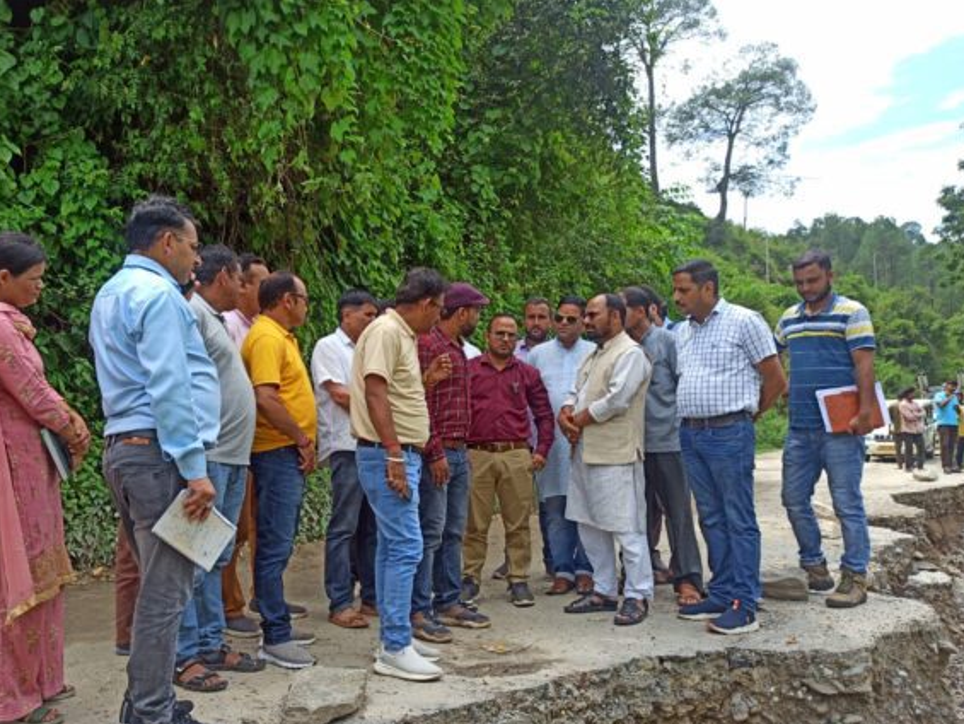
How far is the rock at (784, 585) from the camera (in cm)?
523.0
